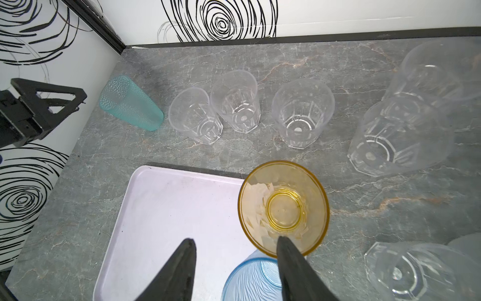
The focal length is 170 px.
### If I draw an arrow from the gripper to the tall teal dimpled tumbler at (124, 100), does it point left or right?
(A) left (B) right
A

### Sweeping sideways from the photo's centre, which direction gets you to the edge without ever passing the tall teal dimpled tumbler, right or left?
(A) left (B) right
B

